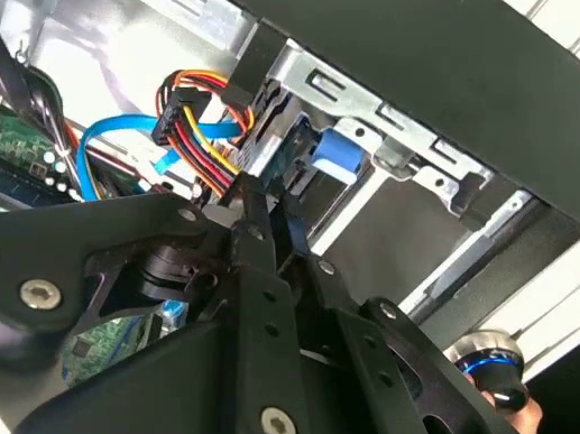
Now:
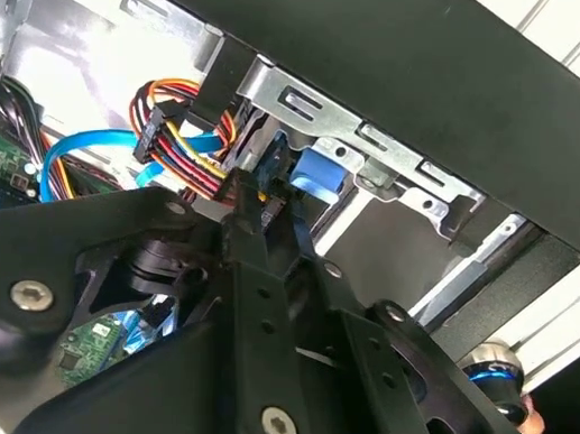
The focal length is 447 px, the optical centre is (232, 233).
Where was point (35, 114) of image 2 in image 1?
[59, 104]
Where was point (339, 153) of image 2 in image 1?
[358, 133]
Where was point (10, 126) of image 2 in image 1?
[37, 114]
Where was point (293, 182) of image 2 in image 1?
[313, 163]
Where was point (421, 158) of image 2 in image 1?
[435, 137]
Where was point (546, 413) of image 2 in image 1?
[544, 402]
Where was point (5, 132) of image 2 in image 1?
[32, 121]
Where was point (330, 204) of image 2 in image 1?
[347, 184]
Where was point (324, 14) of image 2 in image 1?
[351, 1]
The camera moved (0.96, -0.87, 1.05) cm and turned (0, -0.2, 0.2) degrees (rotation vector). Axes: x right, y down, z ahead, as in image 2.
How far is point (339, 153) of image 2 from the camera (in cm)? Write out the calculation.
In image 1: (358, 133)
Lens distortion: small
Without the rotation = (358, 133) rotated by (0, 0.2, -0.2) degrees = (359, 132)
Shift in y = 132 − 153 = -21 px
Pixels from centre = 132 − 233 = -101 px
Depth = (focal length × move down − pixels from centre × move ahead) / shift = (447 × (-0.87) − (-101) × 1.05) / (-21) = (-388.89 − (-106.05)) / (-21) = -282.84 / (-21) = 13.5 cm
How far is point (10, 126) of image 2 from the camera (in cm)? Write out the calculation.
In image 1: (37, 114)
Lens distortion: small
Without the rotation = (37, 114) rotated by (0, 0.2, -0.2) degrees = (38, 115)
Shift in x = 38 − 10 = 28 px
Pixels from centre = 38 − 232 = -194 px
Depth = (focal length × move right − pixels from centre × move ahead) / shift = (447 × 0.96 − (-194) × 1.05) / 28 = (429.12 − (-203.7)) / 28 = 632.82 / 28 = 22.6 cm
